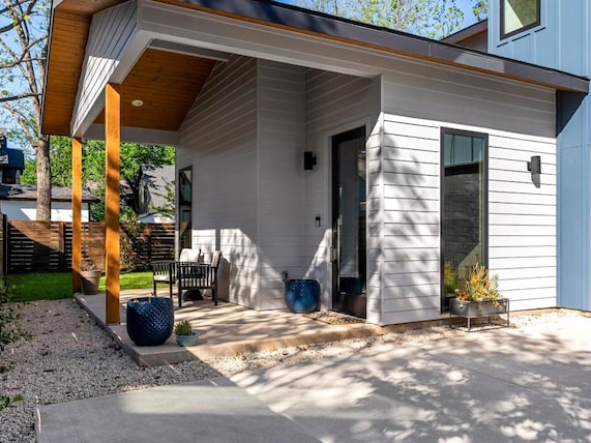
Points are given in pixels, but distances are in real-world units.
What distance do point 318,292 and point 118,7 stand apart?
379 centimetres

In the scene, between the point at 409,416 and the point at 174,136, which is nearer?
the point at 409,416

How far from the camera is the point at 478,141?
18.9ft

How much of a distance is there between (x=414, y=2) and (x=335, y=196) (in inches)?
597

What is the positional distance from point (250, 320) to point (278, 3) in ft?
11.0

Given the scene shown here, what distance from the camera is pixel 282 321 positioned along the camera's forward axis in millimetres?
5498

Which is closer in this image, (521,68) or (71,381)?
(71,381)

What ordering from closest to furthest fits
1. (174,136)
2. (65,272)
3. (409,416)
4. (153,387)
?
(409,416) < (153,387) < (174,136) < (65,272)

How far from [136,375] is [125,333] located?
969 millimetres

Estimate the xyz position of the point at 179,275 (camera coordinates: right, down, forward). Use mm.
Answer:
(-1505, 705, 6233)

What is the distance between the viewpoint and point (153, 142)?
29.5 feet

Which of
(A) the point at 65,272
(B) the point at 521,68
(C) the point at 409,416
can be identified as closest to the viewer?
(C) the point at 409,416

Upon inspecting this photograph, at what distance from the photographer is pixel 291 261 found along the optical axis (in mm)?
6395

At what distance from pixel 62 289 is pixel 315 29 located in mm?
7798

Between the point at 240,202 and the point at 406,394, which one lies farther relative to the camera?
the point at 240,202

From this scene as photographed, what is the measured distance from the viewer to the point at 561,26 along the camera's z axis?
653 cm

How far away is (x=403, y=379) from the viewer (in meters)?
3.68

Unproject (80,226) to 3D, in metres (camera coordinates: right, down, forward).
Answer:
(-3.63, 0.08, 8.05)

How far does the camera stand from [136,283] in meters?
10.4

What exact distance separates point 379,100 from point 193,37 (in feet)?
6.72

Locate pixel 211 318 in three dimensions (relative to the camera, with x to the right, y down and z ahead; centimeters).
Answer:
(-98, 114, 565)

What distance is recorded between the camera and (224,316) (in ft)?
19.0

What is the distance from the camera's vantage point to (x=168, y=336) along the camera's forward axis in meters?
4.33
